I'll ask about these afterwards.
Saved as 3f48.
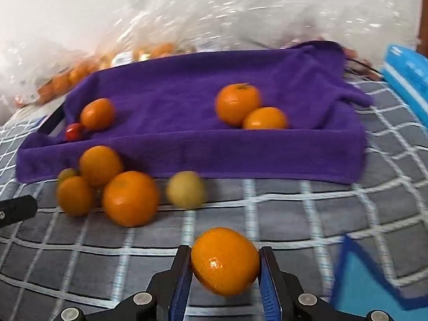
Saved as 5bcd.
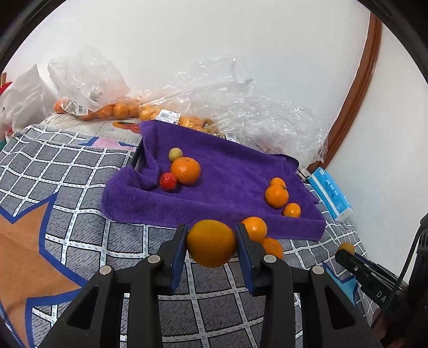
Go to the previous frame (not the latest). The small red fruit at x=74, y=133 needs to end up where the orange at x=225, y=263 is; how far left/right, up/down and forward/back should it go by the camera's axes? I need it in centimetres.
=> 16.6 to the right, 9.4 down and 12.8 back
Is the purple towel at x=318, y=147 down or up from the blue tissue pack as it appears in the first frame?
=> down
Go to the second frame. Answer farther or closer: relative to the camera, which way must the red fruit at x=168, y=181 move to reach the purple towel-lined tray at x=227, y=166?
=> farther
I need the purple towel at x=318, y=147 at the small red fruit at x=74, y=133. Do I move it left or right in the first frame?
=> left
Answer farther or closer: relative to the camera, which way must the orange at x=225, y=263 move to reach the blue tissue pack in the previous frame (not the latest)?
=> farther
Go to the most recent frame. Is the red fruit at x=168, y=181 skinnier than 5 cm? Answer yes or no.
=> yes
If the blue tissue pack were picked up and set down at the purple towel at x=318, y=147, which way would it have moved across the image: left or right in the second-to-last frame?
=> left
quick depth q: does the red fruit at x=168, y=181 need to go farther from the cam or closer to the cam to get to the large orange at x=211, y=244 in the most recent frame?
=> closer
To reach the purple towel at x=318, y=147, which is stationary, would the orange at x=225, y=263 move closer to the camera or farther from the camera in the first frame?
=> farther
